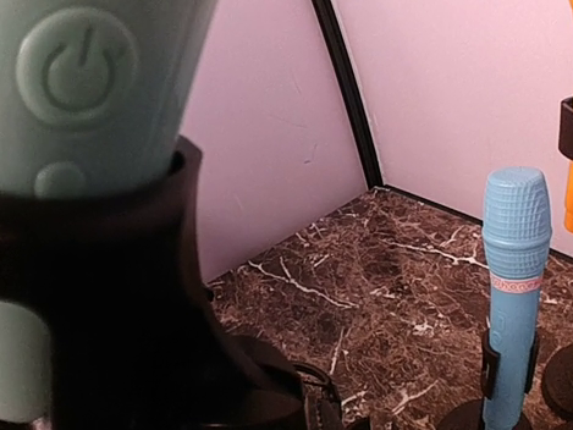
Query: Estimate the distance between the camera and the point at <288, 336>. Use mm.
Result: 629 millimeters
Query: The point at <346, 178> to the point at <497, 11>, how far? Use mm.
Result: 556 millimeters
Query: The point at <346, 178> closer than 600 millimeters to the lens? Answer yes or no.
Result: no
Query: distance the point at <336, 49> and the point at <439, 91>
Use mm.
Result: 275 millimeters
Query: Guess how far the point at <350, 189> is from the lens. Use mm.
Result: 1000 millimeters
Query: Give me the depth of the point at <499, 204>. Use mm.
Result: 220 millimeters
